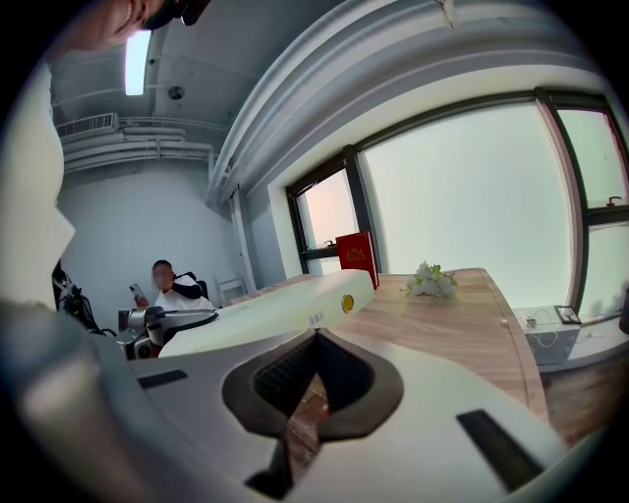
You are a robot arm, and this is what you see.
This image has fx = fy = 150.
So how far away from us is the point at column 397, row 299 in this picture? The point at column 397, row 299 sits about 497 mm away.
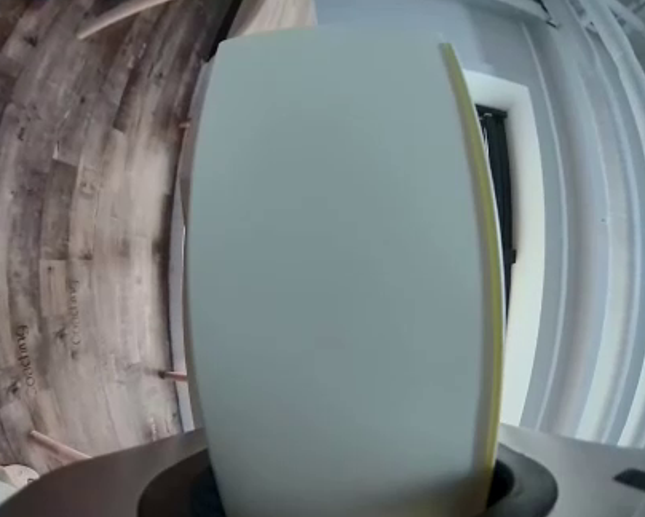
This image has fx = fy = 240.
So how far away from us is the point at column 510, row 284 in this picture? The point at column 510, row 284 sits about 1133 mm away.
